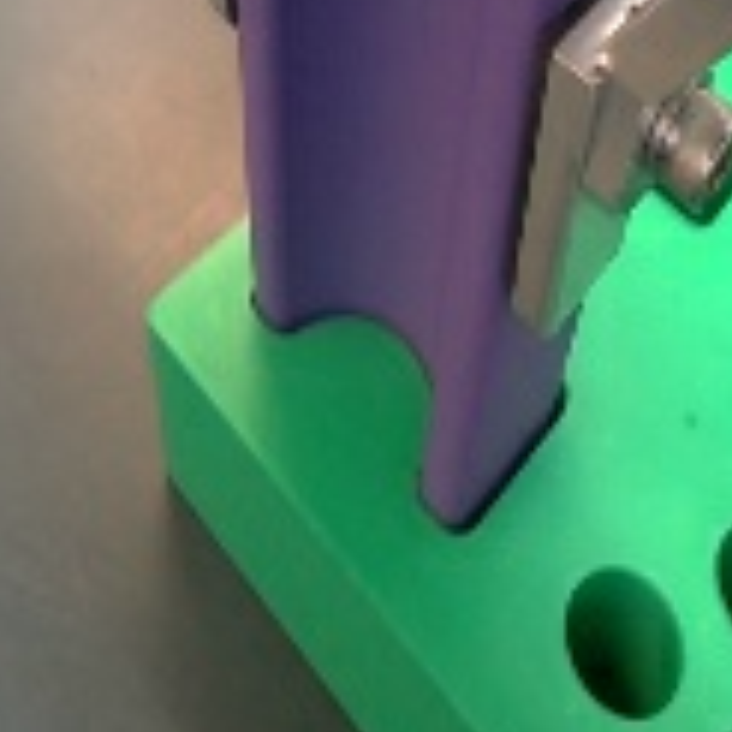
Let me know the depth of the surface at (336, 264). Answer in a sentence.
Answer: Seen from the camera, the surface at (336, 264) lies at a depth of 19.0 centimetres.
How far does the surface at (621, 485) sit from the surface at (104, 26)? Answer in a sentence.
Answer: A string stretched from the surface at (104, 26) to the surface at (621, 485) would measure 21.4 centimetres.
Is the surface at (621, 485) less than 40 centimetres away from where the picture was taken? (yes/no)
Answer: Yes
